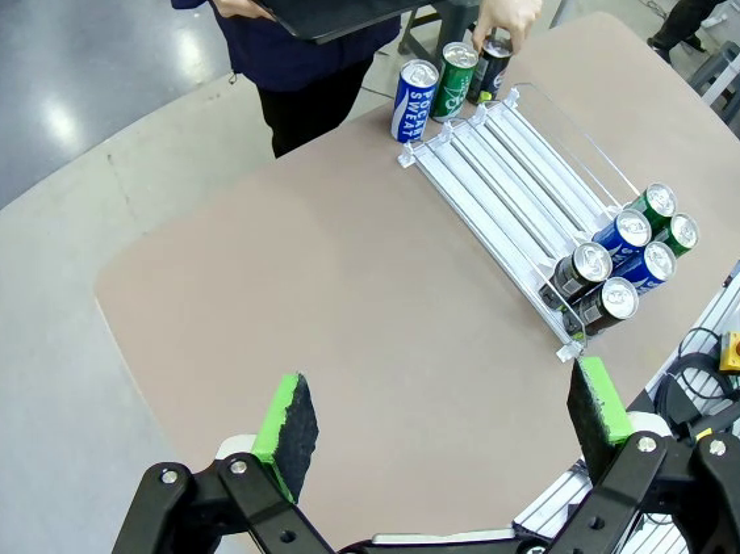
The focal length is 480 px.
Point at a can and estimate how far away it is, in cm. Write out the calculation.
Location: (418, 75)
Opposite edges: (396, 98), (430, 104)
Apparent span = √((430 − 396)² + (104 − 98)²) = 35 px
True span ≈ 4.8 cm
Distance = focal length × true span / apparent span = 480 × 4.8 / 35 = 65.8 cm
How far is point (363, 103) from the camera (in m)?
1.85
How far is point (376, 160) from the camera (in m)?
0.70
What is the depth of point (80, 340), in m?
1.29
